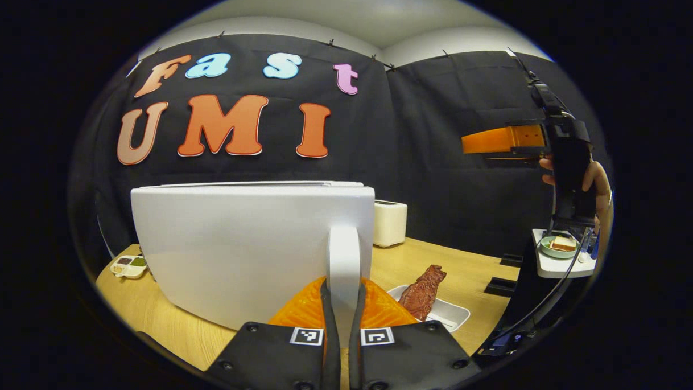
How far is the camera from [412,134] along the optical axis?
98.7cm

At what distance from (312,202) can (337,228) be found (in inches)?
1.11

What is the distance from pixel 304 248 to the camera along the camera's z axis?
0.130m

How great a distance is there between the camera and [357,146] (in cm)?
94.4

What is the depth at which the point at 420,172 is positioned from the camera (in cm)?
95.7

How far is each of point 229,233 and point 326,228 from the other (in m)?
0.079

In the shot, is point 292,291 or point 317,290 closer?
point 317,290

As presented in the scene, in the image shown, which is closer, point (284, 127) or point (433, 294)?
point (433, 294)

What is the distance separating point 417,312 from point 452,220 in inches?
33.50

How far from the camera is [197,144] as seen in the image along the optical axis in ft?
1.745

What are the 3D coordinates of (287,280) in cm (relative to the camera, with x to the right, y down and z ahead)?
(-4.8, 8.0, 12.8)

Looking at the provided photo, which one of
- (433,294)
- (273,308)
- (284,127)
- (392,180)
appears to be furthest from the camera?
(392,180)

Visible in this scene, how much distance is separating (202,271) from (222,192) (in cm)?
9.2

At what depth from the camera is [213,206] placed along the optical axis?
0.385 feet

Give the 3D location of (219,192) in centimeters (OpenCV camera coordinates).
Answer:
(-10.0, -0.3, 11.9)

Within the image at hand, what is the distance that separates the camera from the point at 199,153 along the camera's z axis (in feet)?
1.794

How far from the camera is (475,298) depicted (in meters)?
0.257

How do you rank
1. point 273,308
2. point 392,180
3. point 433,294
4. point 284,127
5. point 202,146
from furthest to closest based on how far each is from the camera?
point 392,180 → point 284,127 → point 202,146 → point 433,294 → point 273,308

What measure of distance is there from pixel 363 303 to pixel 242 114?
0.840 meters

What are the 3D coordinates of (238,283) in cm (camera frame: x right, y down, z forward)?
(-9.5, 8.9, 12.2)

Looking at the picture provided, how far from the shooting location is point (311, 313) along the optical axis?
78mm

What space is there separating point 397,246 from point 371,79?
1.155 metres

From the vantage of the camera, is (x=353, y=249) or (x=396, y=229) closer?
(x=353, y=249)
